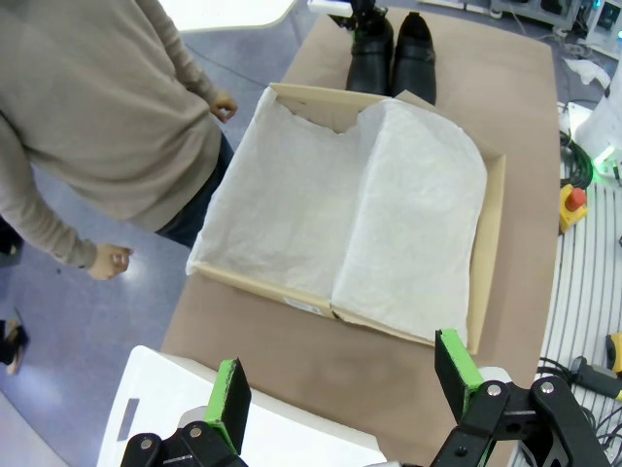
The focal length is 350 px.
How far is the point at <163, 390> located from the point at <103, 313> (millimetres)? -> 1501 mm
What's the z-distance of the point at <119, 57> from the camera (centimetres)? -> 44 cm
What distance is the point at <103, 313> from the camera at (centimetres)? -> 167 cm
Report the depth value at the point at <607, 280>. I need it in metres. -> 0.58 m
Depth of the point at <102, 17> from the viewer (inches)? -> 15 in
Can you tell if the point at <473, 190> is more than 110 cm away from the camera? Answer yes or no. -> no
